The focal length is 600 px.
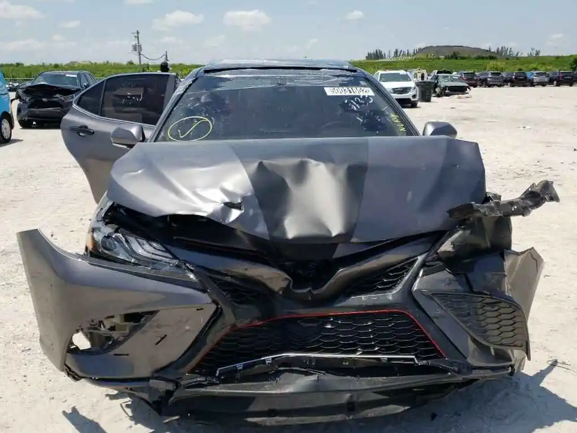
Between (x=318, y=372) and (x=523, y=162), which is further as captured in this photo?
(x=523, y=162)

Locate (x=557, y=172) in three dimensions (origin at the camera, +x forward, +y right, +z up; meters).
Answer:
(9.43, 4.23, 0.70)

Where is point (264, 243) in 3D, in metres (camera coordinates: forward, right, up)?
(2.54, -0.10, -0.11)

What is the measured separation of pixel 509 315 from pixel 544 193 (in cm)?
57

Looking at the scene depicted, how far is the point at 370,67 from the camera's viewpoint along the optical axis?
6407 cm

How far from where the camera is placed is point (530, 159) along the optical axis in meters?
10.8

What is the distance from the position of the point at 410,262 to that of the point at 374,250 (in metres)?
0.17

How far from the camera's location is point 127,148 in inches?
201

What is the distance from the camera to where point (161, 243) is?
2616 mm

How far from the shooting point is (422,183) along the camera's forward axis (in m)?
2.81

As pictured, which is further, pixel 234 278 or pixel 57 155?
pixel 57 155

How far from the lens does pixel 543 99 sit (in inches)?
1261

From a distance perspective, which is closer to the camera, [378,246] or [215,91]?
[378,246]

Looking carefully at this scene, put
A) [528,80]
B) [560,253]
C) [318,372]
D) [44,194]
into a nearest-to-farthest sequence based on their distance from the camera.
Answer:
[318,372]
[560,253]
[44,194]
[528,80]

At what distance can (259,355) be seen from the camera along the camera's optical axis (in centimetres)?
251

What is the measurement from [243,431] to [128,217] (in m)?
1.15

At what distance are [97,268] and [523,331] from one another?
1866 mm

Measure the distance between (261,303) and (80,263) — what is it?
787 millimetres

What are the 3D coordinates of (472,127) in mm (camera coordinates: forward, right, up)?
(17042, 5249, 2522)

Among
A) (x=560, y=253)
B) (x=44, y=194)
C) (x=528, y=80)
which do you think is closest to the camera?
(x=560, y=253)

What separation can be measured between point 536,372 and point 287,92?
7.89ft

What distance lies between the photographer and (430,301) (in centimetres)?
252

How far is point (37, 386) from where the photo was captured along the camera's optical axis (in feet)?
10.9
